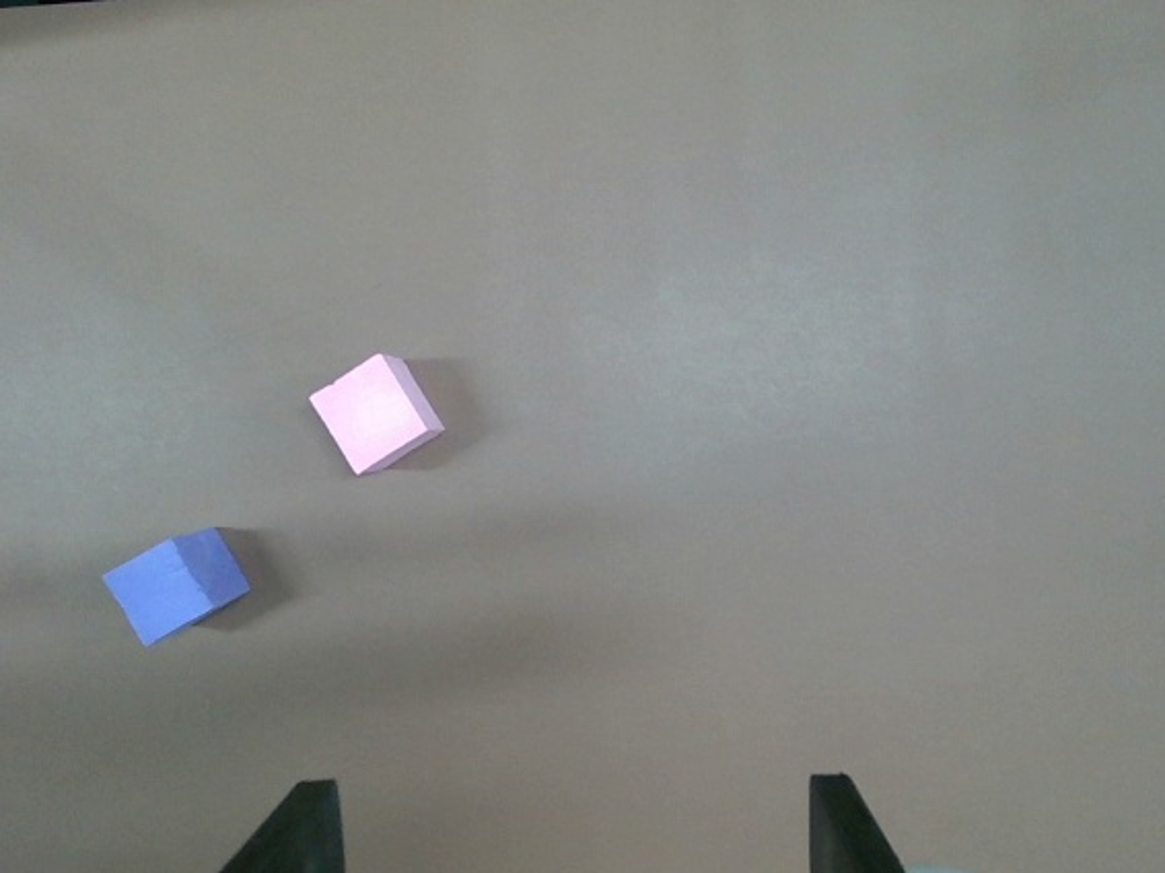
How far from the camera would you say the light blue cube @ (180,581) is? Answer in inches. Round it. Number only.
22
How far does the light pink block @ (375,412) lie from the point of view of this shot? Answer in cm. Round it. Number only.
55
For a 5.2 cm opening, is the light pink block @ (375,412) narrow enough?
No
